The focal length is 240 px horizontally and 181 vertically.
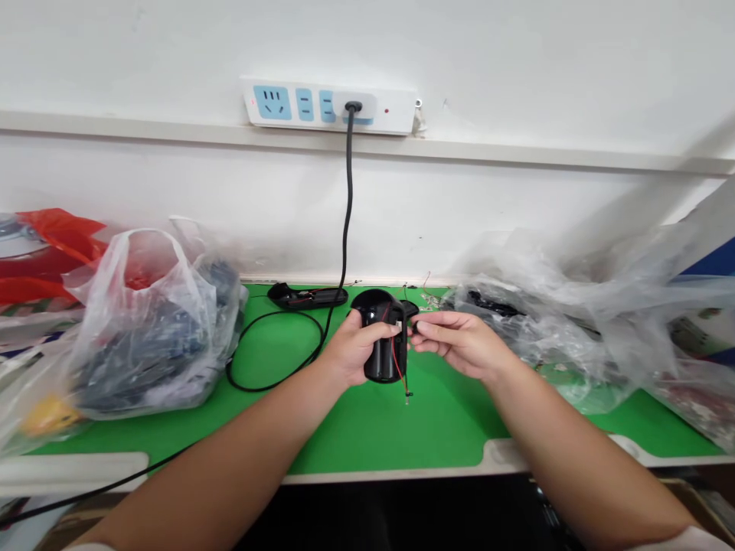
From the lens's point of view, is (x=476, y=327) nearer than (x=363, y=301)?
Yes

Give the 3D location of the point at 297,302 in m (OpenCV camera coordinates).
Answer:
(-0.127, 0.067, 0.456)

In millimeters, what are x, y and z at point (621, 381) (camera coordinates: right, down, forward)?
(350, 193, 308)

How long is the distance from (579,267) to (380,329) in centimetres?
48.6

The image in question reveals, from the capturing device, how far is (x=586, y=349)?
300 mm

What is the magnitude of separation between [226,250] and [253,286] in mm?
108

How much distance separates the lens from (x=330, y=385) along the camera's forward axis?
0.863 feet

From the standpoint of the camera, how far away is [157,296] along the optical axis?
31.1cm

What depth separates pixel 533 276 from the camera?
1.205 ft

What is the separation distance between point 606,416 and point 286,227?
596 mm

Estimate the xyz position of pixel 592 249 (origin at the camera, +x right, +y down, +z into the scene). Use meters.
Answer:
(0.446, -0.068, 0.447)

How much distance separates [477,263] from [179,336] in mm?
512

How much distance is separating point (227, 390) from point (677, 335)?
0.734 metres

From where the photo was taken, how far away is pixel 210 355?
328 millimetres

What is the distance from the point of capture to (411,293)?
0.507m

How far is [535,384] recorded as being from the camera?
0.803 ft

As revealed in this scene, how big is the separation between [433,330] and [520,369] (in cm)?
10.5

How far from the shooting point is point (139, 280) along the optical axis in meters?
0.357

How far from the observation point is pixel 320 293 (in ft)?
1.537

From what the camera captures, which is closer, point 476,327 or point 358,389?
point 476,327
